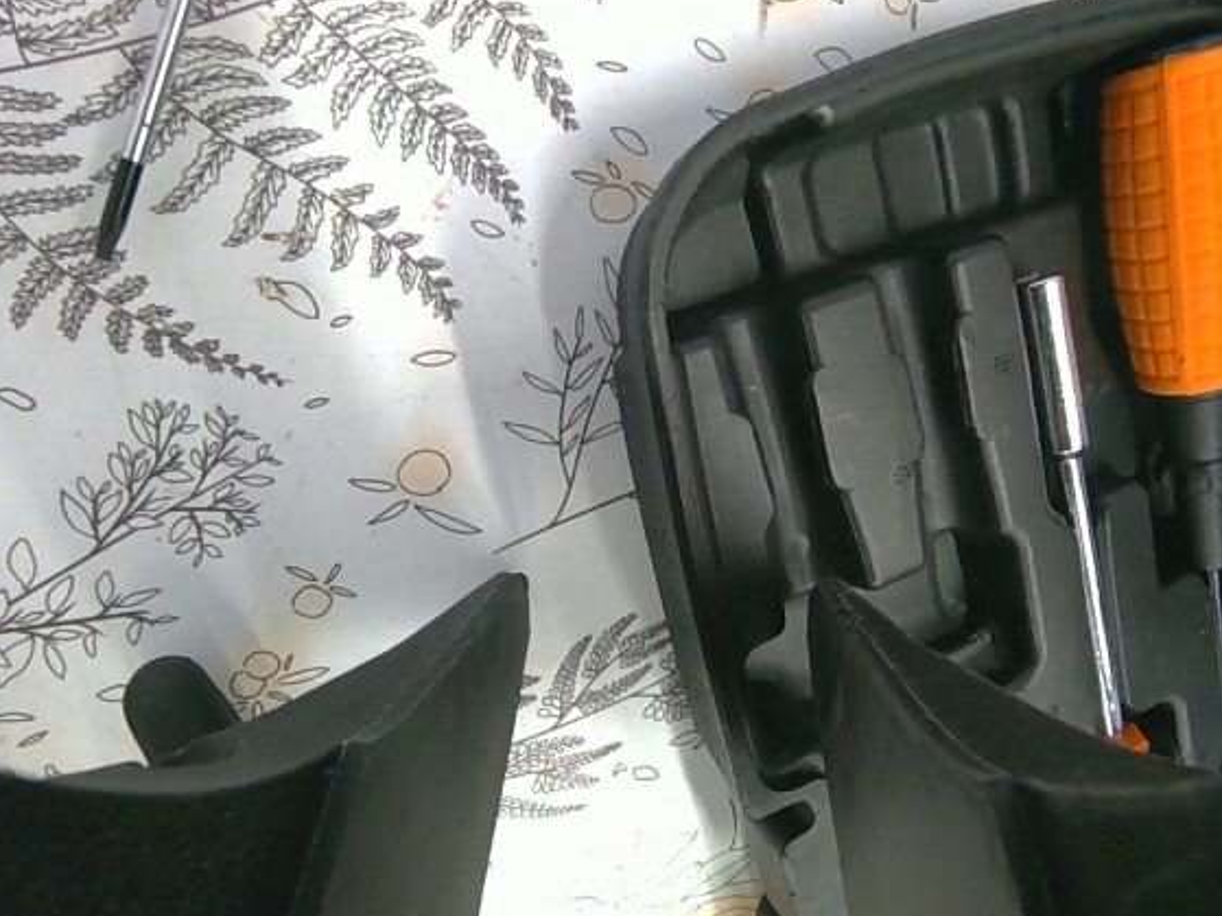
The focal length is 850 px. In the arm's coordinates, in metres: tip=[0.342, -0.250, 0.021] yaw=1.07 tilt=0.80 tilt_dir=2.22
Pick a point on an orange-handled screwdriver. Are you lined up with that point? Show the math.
Orange-handled screwdriver: at (1183, 149)
Where the gripper would land, going straight down: (663, 594)
Error right in the image ≈ 0.089 m
Error up in the image ≈ 0.077 m
Image right, in the arm's axes = (cos(yaw), sin(yaw)) = (cos(1.07), sin(1.07)) = (0.480, 0.877)
Image up, in the arm's axes = (-sin(yaw), cos(yaw)) = (-0.877, 0.480)
Move = error right * image right + error up * image up = 0.089 * (0.480, 0.877) + 0.077 * (-0.877, 0.480) = (-0.025, 0.115) m
Goal = tip + move = (0.342, -0.250) + (-0.025, 0.115) = (0.317, -0.135) m
Length of the move = sqrt((-0.025)^2 + 0.115^2) = 0.118 m
Lined up (within 0.02 m)? 0.118 >= 0.02, so no
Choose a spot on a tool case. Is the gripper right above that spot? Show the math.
Tool case: at (827, 401)
Where the gripper would land, going straight down: (663, 594)
Error right in the image ≈ 0.021 m
Error up in the image ≈ 0.034 m
Image right, in the arm's axes = (cos(yaw), sin(yaw)) = (cos(1.07), sin(1.07)) = (0.480, 0.877)
Image up, in the arm's axes = (-sin(yaw), cos(yaw)) = (-0.877, 0.480)
Move = error right * image right + error up * image up = 0.021 * (0.480, 0.877) + 0.034 * (-0.877, 0.480) = (-0.020, 0.035) m
Goal = tip + move = (0.342, -0.250) + (-0.020, 0.035) = (0.322, -0.215) m
Length of the move = sqrt((-0.020)^2 + 0.035^2) = 0.040 m
Lined up (within 0.02 m)? 0.040 >= 0.02, so no
